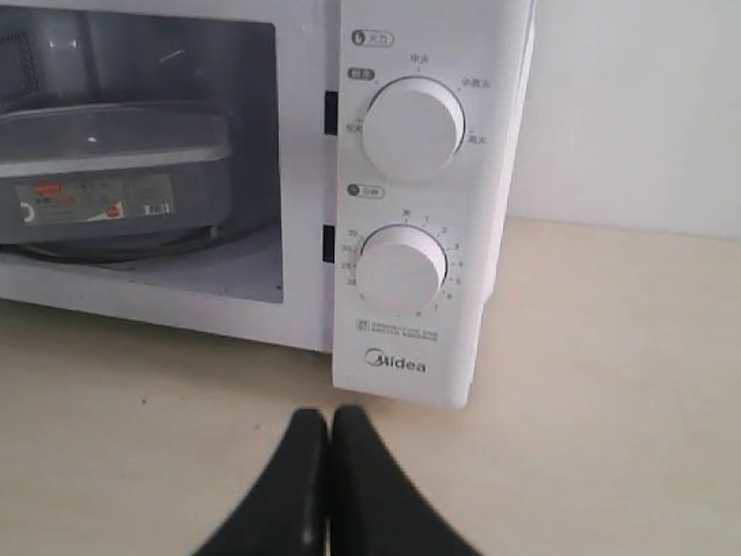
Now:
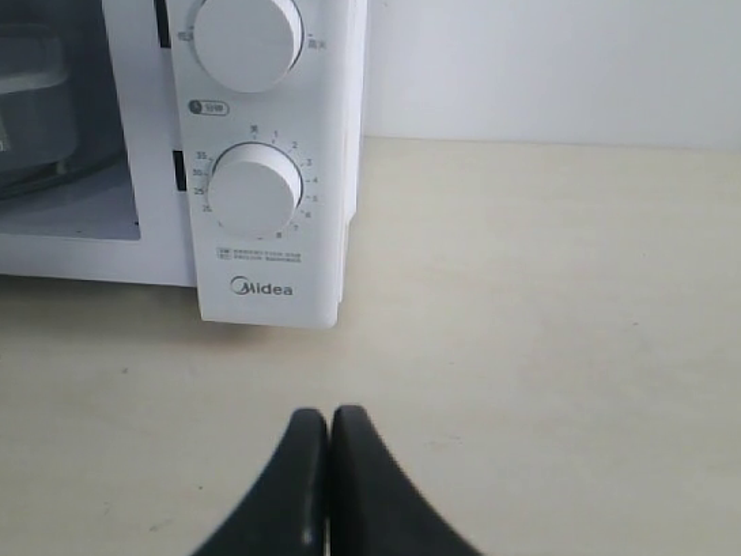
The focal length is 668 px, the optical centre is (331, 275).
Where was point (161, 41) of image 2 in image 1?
[326, 129]
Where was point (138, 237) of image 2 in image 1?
[280, 300]
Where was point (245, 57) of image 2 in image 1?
[407, 149]
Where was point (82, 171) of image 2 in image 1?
[231, 235]
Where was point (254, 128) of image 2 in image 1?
[407, 212]
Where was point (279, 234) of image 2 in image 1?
[419, 313]
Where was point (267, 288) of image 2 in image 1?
[400, 363]
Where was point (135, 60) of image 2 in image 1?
[304, 145]
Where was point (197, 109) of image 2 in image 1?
[355, 192]
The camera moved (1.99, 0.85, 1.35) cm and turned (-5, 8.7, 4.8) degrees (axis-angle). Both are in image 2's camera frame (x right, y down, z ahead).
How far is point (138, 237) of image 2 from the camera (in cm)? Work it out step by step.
In image 1: (280, 300)
Lens distortion: small
Without the rotation = (280, 300) rotated by (5, -8.7, -4.8) degrees = (176, 250)
Shift in x = 176 - 138 = 38 px
Pixels from centre = 176 - 331 = -155 px
Depth = (focal length * move right - pixels from centre * move ahead) / shift = (668 * 1.99 - (-155) * 1.35) / 38 = (1329.32 - (-209.25)) / 38 = 1538.57 / 38 = 40.5 cm
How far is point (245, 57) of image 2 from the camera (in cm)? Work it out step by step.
In image 1: (407, 149)
Lens distortion: small
Without the rotation = (407, 149) rotated by (5, -8.7, -4.8) degrees = (292, 86)
Shift in x = 292 - 245 = 47 px
Pixels from centre = 292 - 331 = -39 px
Depth = (focal length * move right - pixels from centre * move ahead) / shift = (668 * 1.99 - (-39) * 1.35) / 47 = (1329.32 - (-52.65)) / 47 = 1381.97 / 47 = 29.4 cm
